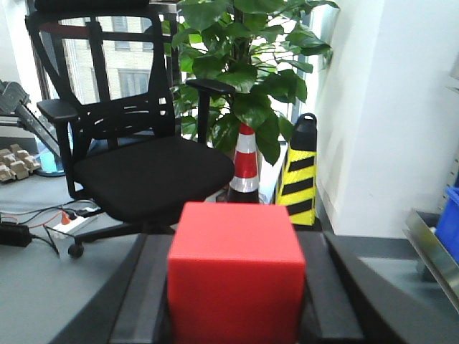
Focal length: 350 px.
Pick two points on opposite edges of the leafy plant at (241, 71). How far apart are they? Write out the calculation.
Actual span ≈ 65.8 cm
Edges: (180, 62), (304, 82)
Apparent span = √((304 - 180)² + (82 - 62)²) = 126 px
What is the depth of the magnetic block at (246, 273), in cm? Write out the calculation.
Actual span ≈ 3.3 cm
Edges: (168, 273), (304, 273)
Apparent span = 304 - 168 = 136 px
Depth = focal length × actual span / apparent span = 350 × 3.3 / 136 = 8.5 cm
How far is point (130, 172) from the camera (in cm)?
127.0
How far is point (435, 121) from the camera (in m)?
1.256
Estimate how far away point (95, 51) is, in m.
1.415
